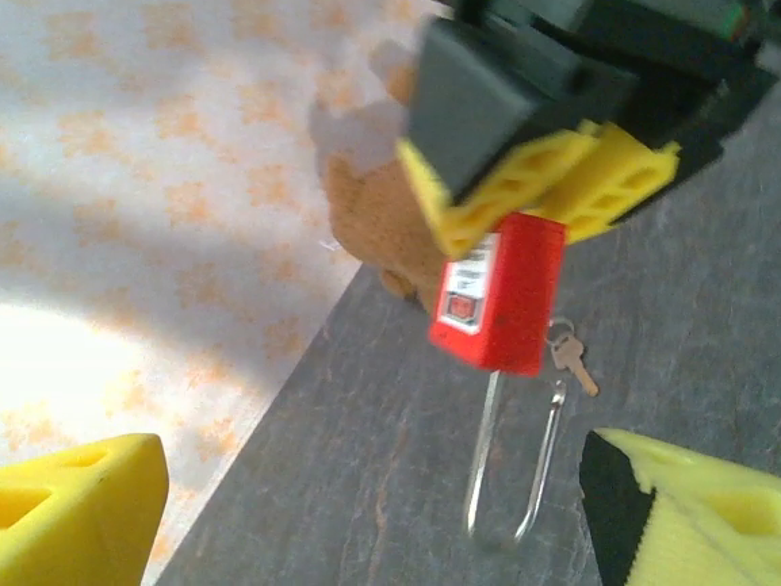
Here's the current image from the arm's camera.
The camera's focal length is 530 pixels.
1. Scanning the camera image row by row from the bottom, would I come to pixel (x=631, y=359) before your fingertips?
no
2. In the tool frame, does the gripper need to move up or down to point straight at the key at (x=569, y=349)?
down
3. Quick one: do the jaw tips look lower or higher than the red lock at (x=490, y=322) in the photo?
lower
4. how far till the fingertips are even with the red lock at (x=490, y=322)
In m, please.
0.057 m
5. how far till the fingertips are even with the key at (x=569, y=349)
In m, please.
0.238 m
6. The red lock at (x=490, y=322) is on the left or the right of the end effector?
right
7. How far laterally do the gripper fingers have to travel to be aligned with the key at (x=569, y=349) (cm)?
14.1 cm to the right
